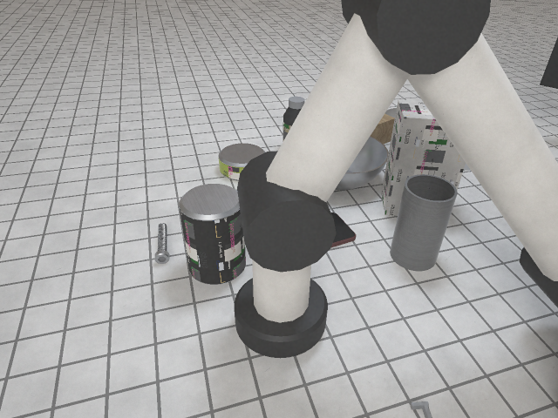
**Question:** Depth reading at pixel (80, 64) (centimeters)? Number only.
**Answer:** 124.6

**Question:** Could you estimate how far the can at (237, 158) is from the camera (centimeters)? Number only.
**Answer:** 73.0

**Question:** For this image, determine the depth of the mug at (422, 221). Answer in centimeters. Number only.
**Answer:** 50.9

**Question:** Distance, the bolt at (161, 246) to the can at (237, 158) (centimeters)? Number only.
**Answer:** 22.6

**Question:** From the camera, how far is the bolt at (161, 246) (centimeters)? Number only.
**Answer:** 57.2

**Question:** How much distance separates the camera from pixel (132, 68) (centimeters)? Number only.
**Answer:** 122.7

